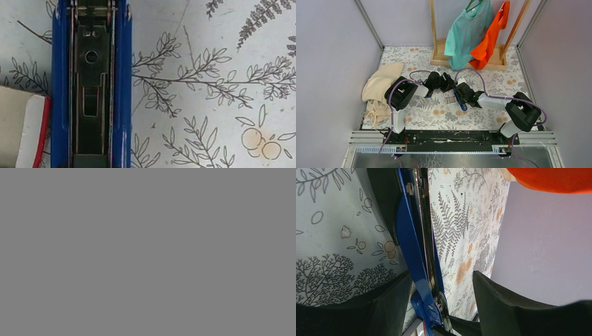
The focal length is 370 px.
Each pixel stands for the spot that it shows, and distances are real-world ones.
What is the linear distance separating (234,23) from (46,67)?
8.0 centimetres

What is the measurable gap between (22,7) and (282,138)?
0.408 feet

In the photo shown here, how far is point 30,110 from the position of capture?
149 mm

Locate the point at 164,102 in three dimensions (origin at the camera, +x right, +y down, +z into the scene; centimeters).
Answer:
(0.7, 0.8, 16.0)

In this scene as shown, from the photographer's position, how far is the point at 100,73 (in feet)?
0.409

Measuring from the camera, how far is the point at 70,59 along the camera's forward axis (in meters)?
0.124

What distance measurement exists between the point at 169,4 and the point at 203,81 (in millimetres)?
35

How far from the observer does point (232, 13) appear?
0.161 metres

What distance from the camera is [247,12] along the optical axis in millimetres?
162

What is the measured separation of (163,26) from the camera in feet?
0.519

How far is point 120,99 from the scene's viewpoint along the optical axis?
12.9 centimetres

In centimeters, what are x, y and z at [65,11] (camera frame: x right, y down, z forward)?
(-2.8, -2.4, 12.4)

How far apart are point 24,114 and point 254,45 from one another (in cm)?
10.1

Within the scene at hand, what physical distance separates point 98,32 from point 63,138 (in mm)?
39

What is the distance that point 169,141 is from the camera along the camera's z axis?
6.34 inches

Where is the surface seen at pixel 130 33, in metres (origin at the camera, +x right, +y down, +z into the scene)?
(-0.007, -0.017, 0.131)

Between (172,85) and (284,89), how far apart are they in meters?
0.048

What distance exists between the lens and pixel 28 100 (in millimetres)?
149
